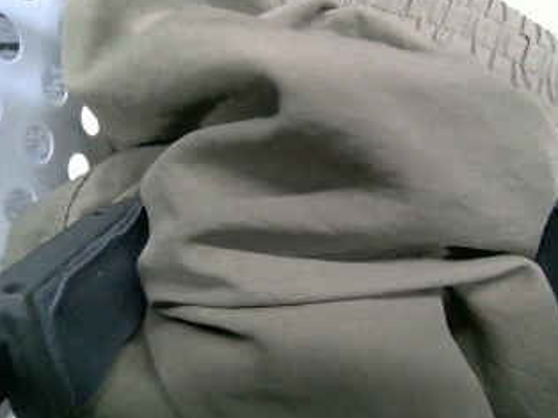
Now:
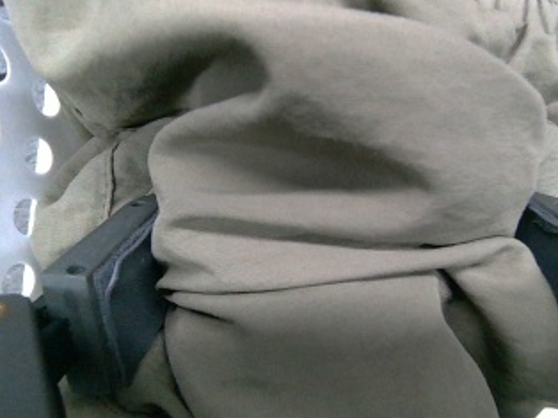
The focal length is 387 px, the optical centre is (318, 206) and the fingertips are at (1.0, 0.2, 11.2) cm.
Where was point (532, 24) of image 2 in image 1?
[520, 85]
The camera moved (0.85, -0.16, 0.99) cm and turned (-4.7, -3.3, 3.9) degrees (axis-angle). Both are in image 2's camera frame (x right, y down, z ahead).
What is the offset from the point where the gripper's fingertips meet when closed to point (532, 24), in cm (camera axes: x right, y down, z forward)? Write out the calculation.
Same point in image 1: (520, 85)
Lens distortion: small, but the shift is too small to rely on once the turn is undone
Depth by eye: about 11.8 cm
Right of the camera = (x - centre x) * depth / focal length = (532 - 318) * 11.8 / 387 = 6.5 cm
Down from the camera = (y - centre y) * depth / focal length = (24 - 206) * 11.8 / 387 = -5.5 cm
Offset = (right, down, depth) - fingertips = (6.5, -5.5, 11.8) - (1.0, 0.2, 11.2) = (5.5, -5.7, 0.6) cm
Would the fingertips close on that exact spot? no
